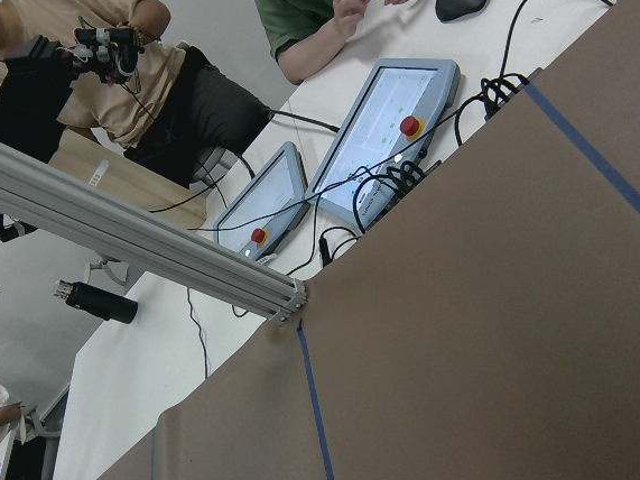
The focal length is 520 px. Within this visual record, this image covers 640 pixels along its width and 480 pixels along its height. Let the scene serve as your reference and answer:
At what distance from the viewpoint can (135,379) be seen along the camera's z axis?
131.4 cm

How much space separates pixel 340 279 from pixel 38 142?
0.858m

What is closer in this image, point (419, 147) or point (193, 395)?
point (419, 147)

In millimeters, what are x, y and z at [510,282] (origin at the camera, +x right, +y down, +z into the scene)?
(178, 39, 488)

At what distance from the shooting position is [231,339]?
1.034 meters

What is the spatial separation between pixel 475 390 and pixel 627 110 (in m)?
0.285

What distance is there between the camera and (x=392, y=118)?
86.4 cm

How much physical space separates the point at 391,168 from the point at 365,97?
283 millimetres

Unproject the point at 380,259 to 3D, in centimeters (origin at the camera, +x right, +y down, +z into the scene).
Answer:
(7.4, 2.4, 63.6)

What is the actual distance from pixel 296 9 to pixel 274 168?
417mm

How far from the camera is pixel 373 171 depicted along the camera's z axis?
84.8 cm

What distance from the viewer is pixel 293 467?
0.604 metres

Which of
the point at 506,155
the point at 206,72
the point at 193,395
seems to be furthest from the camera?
the point at 206,72

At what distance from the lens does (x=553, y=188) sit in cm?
49.4

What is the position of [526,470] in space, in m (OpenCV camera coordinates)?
(0.162, 0.181, 0.408)

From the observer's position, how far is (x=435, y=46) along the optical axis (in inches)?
35.59

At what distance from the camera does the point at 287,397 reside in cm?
66.3

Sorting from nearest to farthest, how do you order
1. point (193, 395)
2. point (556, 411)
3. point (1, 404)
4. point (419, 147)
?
point (556, 411) < point (419, 147) < point (193, 395) < point (1, 404)

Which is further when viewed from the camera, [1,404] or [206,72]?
[1,404]

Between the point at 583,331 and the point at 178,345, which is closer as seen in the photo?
the point at 583,331

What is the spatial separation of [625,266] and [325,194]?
1.857ft

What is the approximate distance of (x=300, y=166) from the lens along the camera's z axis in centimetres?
109.4

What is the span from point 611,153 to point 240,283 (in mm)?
427
